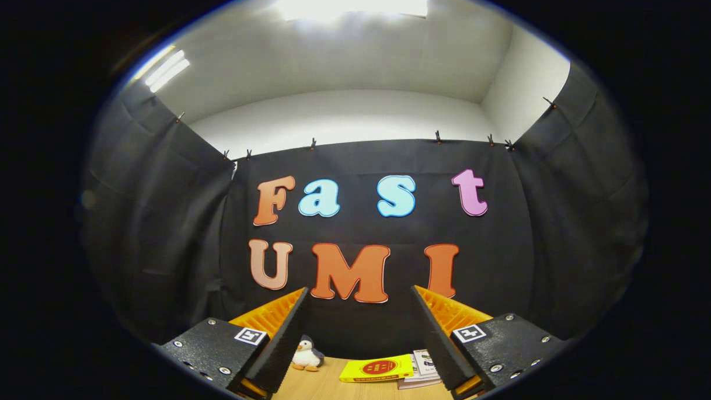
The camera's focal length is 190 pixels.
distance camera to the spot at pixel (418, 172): 1.071 metres
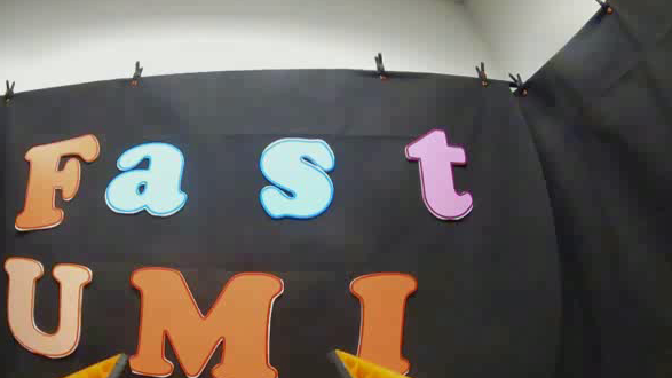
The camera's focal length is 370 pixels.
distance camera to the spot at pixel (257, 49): 1.843 metres
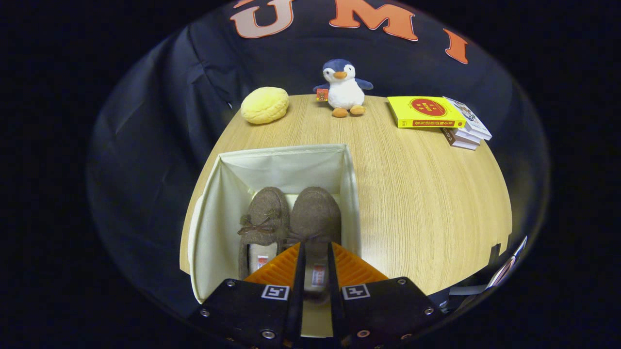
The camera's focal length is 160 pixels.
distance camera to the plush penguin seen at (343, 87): 0.403 metres
